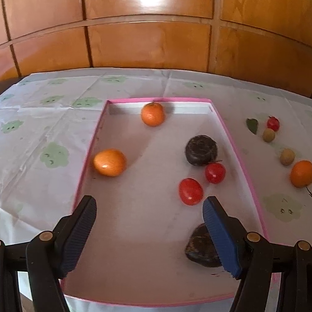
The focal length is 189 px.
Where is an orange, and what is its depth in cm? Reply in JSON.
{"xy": [111, 162], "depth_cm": 21.8}
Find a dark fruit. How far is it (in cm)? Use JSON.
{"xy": [198, 246], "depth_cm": 14.6}
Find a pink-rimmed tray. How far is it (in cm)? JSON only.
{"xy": [224, 153], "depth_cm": 25.8}
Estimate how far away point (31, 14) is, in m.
0.451
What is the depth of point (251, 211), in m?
0.177
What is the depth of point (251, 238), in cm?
6.7
